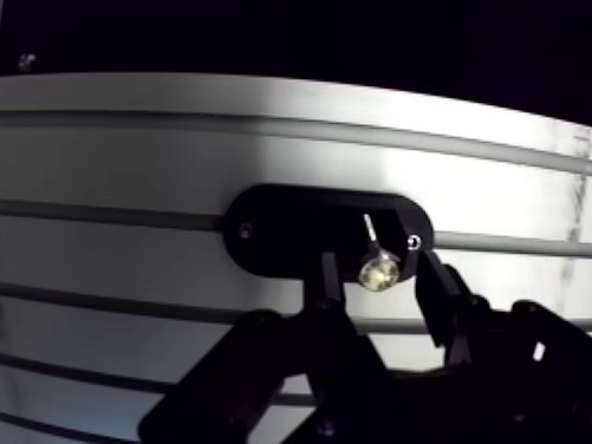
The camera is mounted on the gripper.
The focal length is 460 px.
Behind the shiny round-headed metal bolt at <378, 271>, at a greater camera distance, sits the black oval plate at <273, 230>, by 1.4 inches.
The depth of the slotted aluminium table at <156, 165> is 8.6 inches.
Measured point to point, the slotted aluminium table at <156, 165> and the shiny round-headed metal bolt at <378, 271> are 4.7 inches apart.
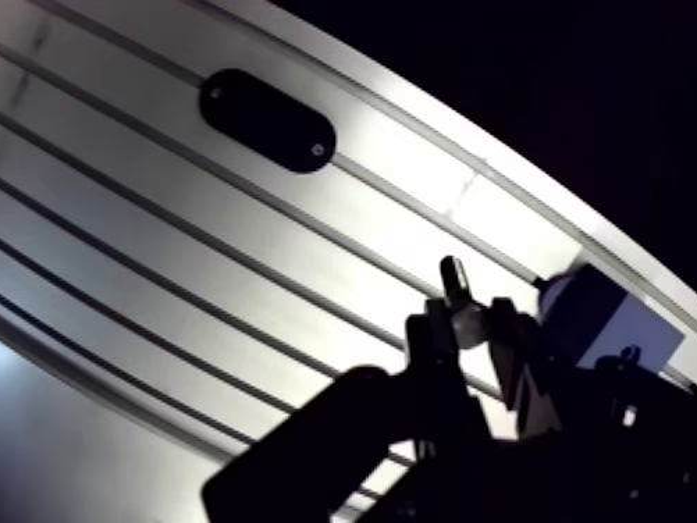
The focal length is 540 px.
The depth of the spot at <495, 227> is 15.4 inches.
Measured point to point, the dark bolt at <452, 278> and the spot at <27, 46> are 14.5 inches apart.
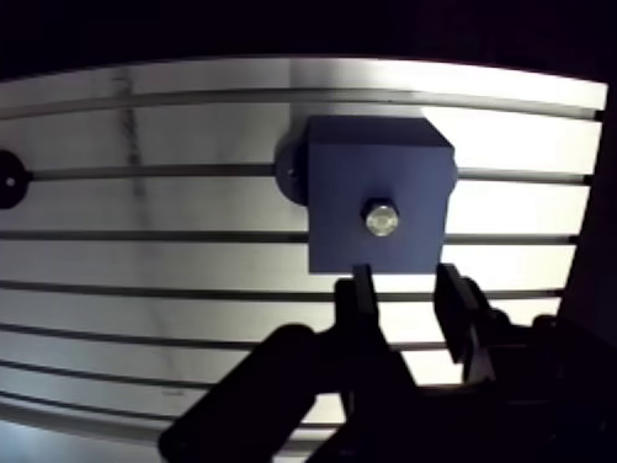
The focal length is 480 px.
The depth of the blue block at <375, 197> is 9.5 inches.
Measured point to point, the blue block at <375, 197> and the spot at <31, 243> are 11.1 inches apart.
